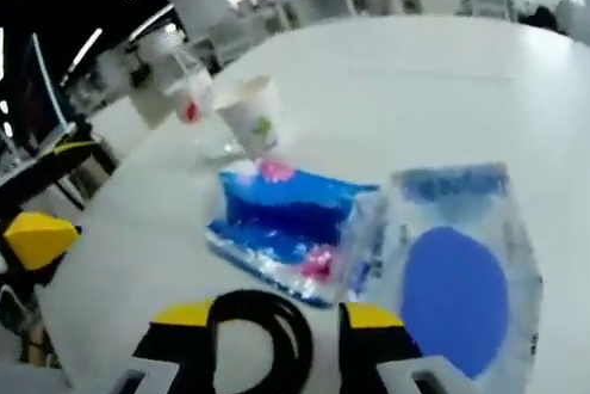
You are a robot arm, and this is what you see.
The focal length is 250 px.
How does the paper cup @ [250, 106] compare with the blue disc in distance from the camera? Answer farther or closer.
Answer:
Farther.
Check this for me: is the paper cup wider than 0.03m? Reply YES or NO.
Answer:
YES.
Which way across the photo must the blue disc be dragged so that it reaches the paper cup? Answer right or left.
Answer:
Left.
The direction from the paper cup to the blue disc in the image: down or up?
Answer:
Down.
